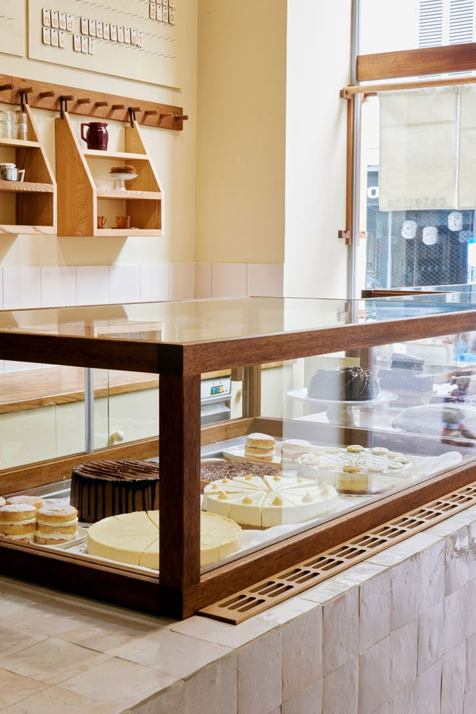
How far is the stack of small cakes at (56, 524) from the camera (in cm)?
136.1
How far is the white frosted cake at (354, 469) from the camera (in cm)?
164.5
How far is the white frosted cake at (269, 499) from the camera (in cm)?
143.8
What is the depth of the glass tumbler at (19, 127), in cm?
368.6
